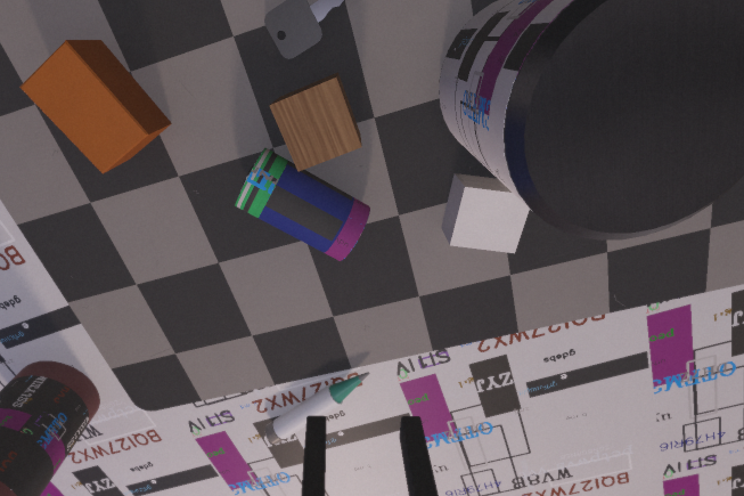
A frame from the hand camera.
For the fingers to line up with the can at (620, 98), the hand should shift 6.6 centimeters to the right.
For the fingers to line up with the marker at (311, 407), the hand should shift 2.4 centimeters to the left.
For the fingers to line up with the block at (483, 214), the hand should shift 6.6 centimeters to the right.
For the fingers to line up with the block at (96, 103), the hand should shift 11.3 centimeters to the left.
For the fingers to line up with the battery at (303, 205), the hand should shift 2.3 centimeters to the left.
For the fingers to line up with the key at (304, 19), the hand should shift 2.2 centimeters to the left.
